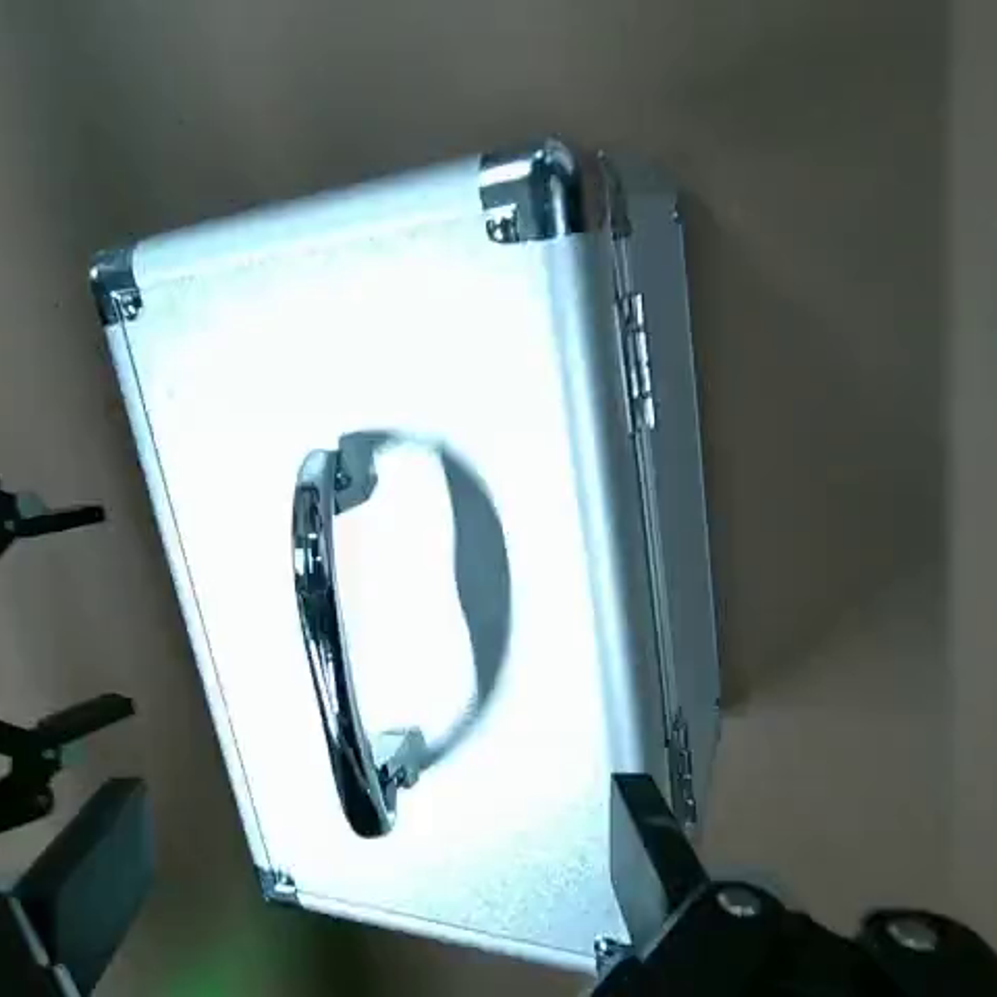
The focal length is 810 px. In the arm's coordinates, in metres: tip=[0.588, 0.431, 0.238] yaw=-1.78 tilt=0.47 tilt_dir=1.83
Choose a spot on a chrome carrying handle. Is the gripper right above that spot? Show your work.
Chrome carrying handle: at (337, 482)
Where the gripper would land: (521, 611)
Offset right in the image ≈ -0.052 m
Offset up in the image ≈ 0.034 m
Image right, in the arm's axes = (cos(yaw), sin(yaw)) = (cos(-1.78), sin(-1.78)) = (-0.208, -0.978)
Image up, in the arm's axes = (-sin(yaw), cos(yaw)) = (0.978, -0.208)
Move = offset right × image right + offset up × image up = -0.052 × (-0.208, -0.978) + 0.034 × (0.978, -0.208) = (0.044, 0.044) m
Target = tip + move = (0.588, 0.431) + (0.044, 0.044) = (0.632, 0.475) m
Length of the move = √(0.044² + 0.044²) = 0.062 m
Lined up (within 0.02 m)? 0.062 ≥ 0.02, so no
